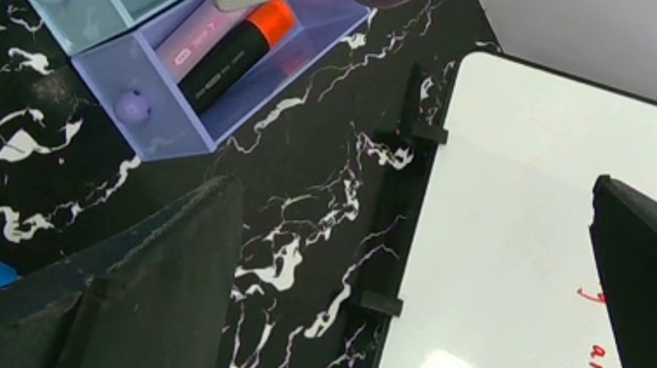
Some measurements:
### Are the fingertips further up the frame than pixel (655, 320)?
yes

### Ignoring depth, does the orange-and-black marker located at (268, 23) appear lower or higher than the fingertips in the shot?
higher

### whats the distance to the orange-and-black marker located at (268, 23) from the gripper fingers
approx. 34.9 centimeters

